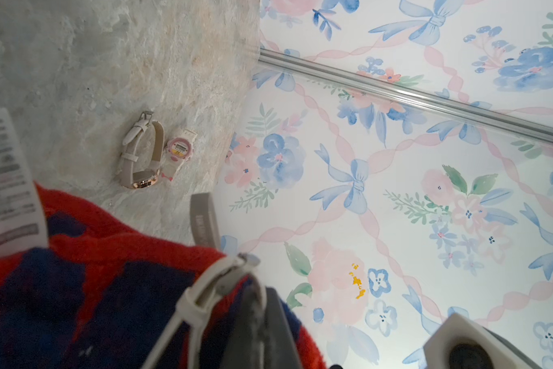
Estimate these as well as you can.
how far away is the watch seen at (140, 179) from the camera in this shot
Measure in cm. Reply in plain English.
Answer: The distance from the camera to the watch seen at (140, 179) is 26.1cm.
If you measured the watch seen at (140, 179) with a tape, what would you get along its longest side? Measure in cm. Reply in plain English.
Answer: The object referred to as the watch seen at (140, 179) is roughly 7.1cm long.
